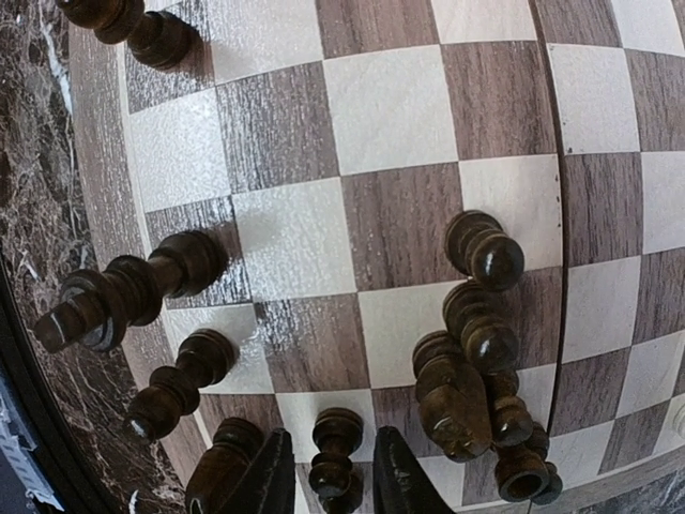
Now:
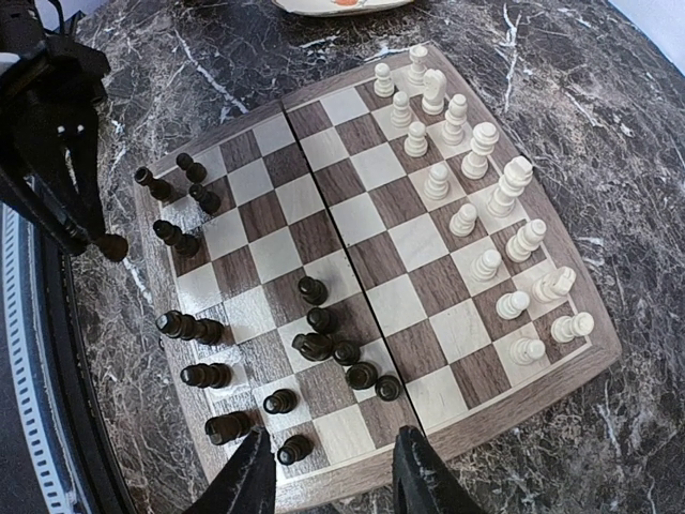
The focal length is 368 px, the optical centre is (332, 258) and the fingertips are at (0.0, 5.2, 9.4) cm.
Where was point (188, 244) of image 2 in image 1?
[163, 38]
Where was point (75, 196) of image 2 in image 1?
out of view
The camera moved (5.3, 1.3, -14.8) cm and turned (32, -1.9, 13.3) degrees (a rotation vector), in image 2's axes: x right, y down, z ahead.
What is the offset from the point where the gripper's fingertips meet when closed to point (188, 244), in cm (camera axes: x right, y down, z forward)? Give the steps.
Match in image 1: (163, 38)
Lens distortion: too large to triangulate
Estimated depth ≈ 24.3 cm
Right of the camera ≈ -10.0 cm
Down from the camera ≈ -0.9 cm
From the fingertips = (right, down, depth) - fingertips = (-10.0, -0.9, 24.3) - (0.0, 5.2, 9.4) = (-10.0, -6.1, 14.9) cm
Is that point where the fingertips would close? no
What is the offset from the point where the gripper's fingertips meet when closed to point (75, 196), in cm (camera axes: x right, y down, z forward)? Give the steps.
Match in image 1: out of view, so can't triangulate
Estimated depth ≈ 15.6 cm
Right of the camera ≈ -13.3 cm
Down from the camera ≈ -3.2 cm
From the fingertips = (right, down, depth) - fingertips = (-13.3, -3.2, 15.6) - (0.0, 5.2, 9.4) = (-13.3, -8.4, 6.2) cm
Is that point where the fingertips would close? no
